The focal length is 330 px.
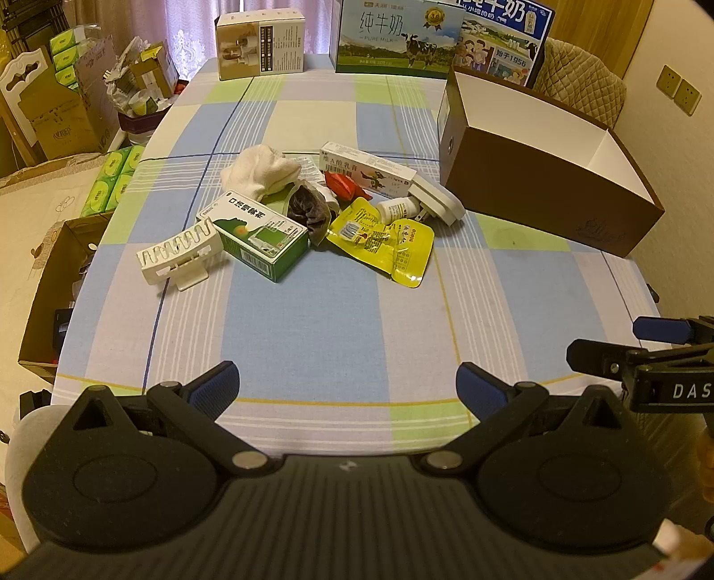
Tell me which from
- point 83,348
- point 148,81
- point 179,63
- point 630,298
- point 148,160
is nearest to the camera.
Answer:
point 83,348

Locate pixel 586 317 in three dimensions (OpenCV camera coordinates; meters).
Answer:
(0.293, 0.040, 0.335)

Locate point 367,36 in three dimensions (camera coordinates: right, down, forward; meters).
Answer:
(0.039, -0.514, 0.551)

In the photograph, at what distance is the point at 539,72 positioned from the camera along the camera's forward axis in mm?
645

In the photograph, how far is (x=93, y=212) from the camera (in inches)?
22.90

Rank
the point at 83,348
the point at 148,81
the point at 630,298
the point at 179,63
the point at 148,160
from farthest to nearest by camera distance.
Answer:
the point at 179,63 → the point at 148,81 → the point at 148,160 → the point at 630,298 → the point at 83,348

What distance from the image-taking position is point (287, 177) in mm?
364

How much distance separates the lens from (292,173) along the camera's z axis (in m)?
0.363

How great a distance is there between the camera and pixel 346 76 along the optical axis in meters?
0.611

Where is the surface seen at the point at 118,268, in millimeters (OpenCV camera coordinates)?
(-261, -19, 313)

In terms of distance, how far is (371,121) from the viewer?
0.511 m

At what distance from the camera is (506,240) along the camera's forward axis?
390 millimetres

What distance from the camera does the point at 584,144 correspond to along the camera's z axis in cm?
48.6

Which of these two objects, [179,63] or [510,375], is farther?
[179,63]

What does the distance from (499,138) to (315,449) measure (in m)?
0.357

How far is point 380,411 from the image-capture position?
0.264 meters

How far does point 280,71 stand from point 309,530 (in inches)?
29.42

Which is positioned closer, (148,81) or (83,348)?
(83,348)

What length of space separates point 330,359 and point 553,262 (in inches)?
12.33

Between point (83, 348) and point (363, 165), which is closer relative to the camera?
point (83, 348)

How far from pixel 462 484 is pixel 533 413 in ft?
0.119

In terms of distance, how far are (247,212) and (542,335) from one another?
1.122ft

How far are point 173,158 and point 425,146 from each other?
389 mm
